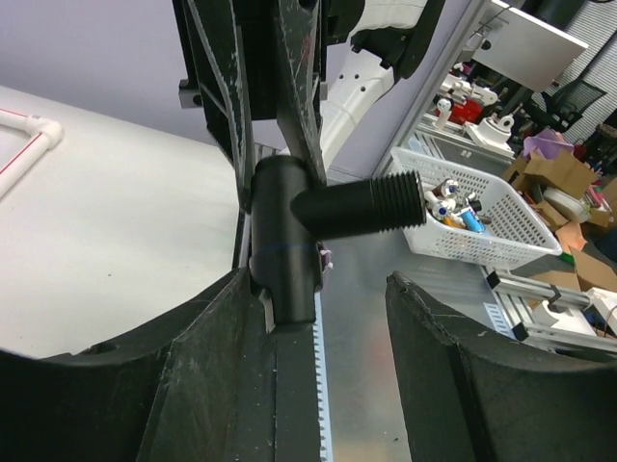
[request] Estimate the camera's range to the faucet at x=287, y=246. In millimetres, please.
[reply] Around 125 mm.
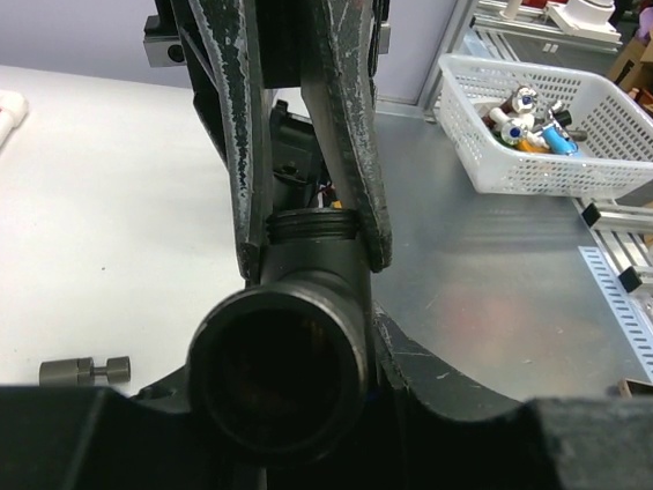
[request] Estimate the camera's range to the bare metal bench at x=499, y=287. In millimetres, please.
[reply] Around 582 mm.
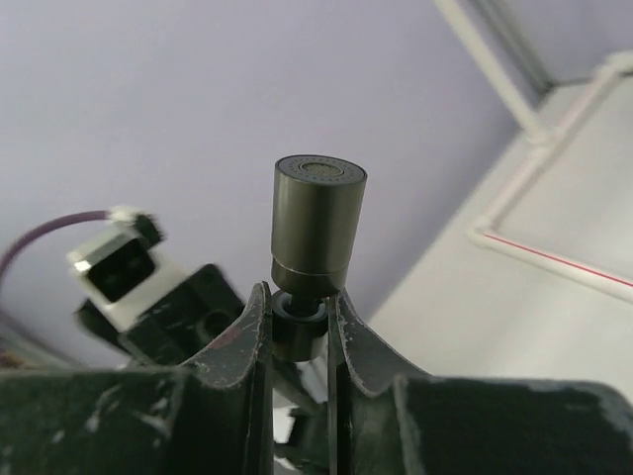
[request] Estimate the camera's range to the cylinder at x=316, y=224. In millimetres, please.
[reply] Around 110 mm.
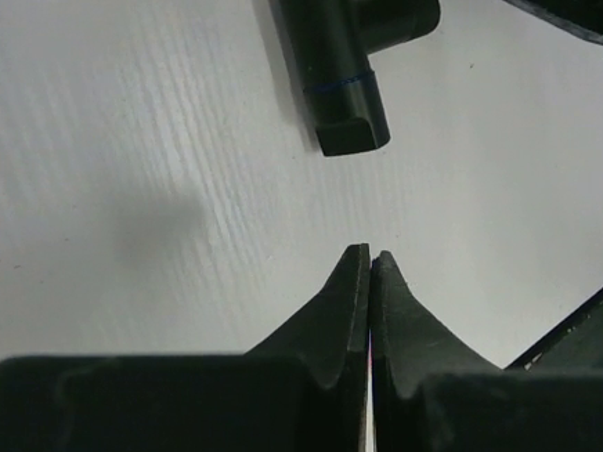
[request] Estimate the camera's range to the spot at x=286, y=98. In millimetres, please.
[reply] Around 188 mm.
